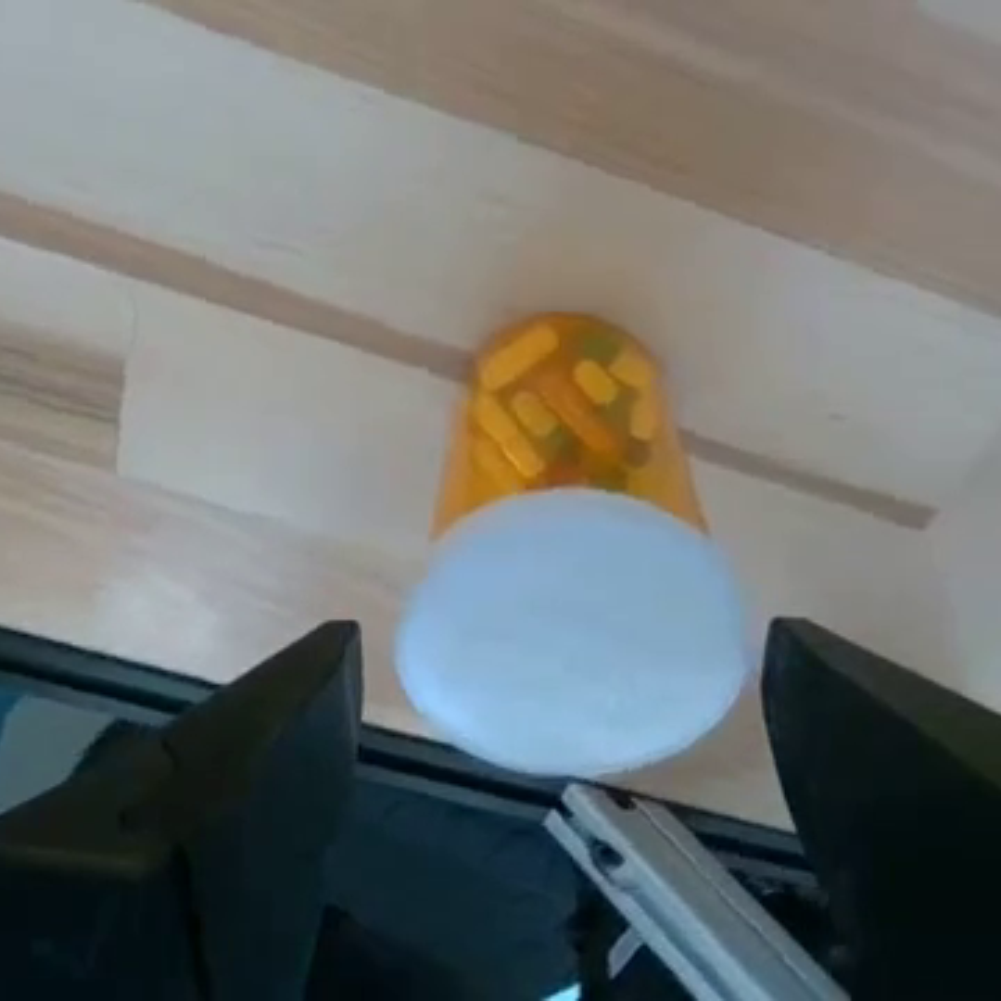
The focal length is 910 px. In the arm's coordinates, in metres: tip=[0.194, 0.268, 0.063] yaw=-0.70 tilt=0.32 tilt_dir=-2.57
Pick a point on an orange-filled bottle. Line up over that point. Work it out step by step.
Orange-filled bottle: at (574, 643)
Going straight down, the gripper lands at: (568, 639)
Error right in the image ≈ 0.001 m
Error up in the image ≈ -0.001 m
Image right, in the arm's axes = (cos(yaw), sin(yaw)) = (cos(-0.70), sin(-0.70)) = (0.765, -0.644)
Image up, in the arm's axes = (-sin(yaw), cos(yaw)) = (0.644, 0.765)
Move = error right * image right + error up * image up = 0.001 * (0.765, -0.644) + (-0.001) * (0.644, 0.765) = (0.000, -0.001) m
Goal = tip + move = (0.194, 0.268) + (0.000, -0.001) = (0.194, 0.267) m
Distance to move = sqrt(0.000^2 + (-0.001)^2) = 0.001 m
Lined up to begin with (within 0.02 m)? 0.001 < 0.02, so yes
